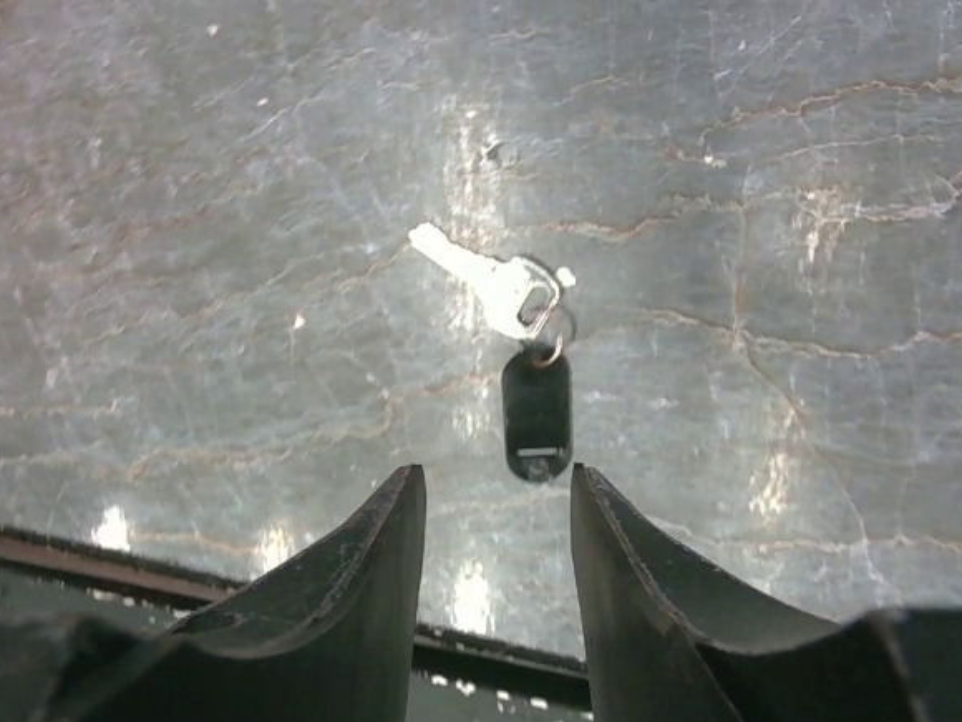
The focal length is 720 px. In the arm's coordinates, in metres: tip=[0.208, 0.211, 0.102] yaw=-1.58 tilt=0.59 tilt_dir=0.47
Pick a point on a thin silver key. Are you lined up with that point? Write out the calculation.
Thin silver key: pixel (501, 281)
Going straight down, the gripper lands at: (582, 355)
Error right in the picture ≈ -0.027 m
Error up in the picture ≈ 0.023 m
Picture right, in the arm's axes = (cos(yaw), sin(yaw)) = (cos(-1.58), sin(-1.58)) = (-0.009, -1.000)
Picture up, in the arm's axes = (-sin(yaw), cos(yaw)) = (1.000, -0.009)
Move = error right × picture right + error up × picture up = -0.027 × (-0.009, -1.000) + 0.023 × (1.000, -0.009) = (0.023, 0.027) m
Goal = tip + move = (0.208, 0.211) + (0.023, 0.027) = (0.231, 0.238) m
Distance to move = √(0.023² + 0.027²) = 0.035 m
Lined up (within 0.02 m)? 0.035 ≥ 0.02, so no
